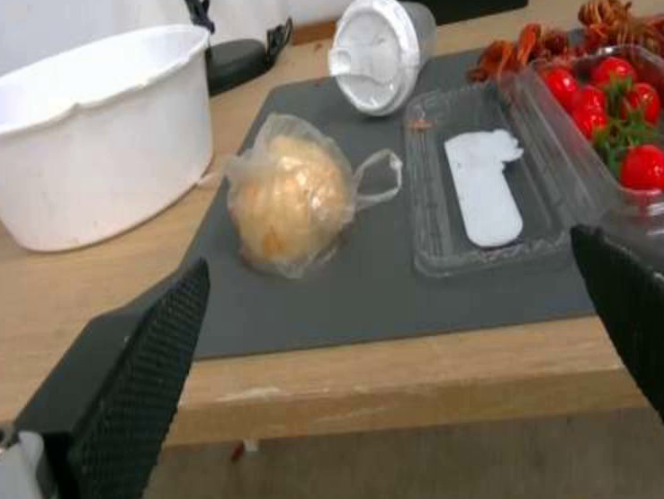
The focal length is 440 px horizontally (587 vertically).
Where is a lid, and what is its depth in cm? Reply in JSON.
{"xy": [372, 58], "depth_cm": 42.2}
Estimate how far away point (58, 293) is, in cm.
33.2
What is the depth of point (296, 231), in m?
0.284
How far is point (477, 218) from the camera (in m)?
0.291
